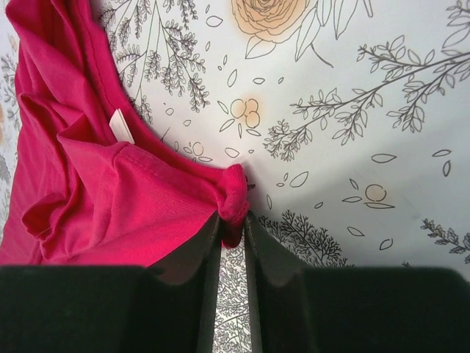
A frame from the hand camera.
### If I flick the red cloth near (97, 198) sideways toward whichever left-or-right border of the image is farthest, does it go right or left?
right

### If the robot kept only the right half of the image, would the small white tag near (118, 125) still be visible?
no

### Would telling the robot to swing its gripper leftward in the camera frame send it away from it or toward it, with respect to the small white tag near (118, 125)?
toward it

